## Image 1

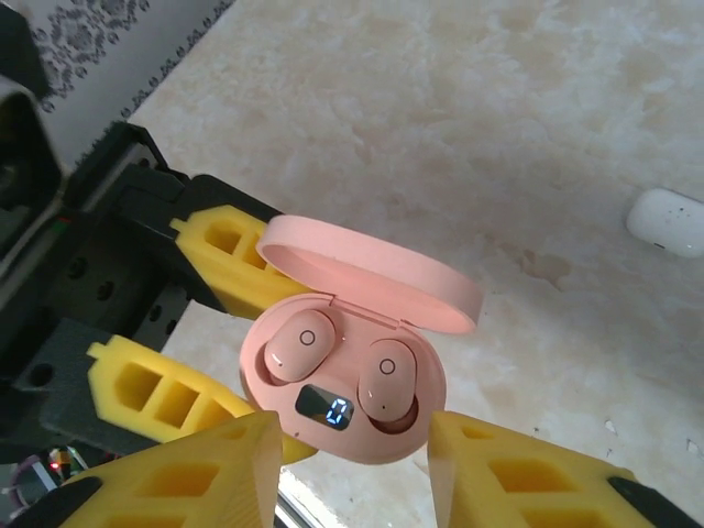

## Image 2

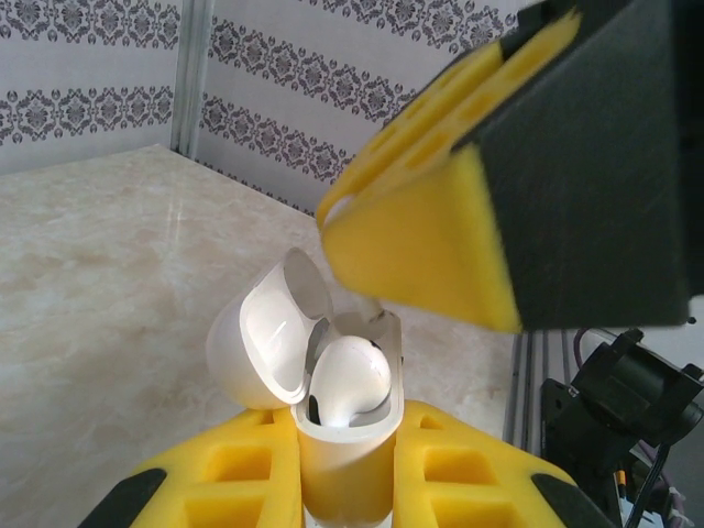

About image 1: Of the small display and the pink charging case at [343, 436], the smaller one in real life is the small display.
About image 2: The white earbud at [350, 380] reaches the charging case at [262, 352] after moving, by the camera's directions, 0.015 meters left, 0.005 meters up and 0.002 meters back.
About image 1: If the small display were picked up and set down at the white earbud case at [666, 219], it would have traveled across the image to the right.
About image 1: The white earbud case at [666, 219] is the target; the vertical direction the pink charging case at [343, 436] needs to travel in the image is up.
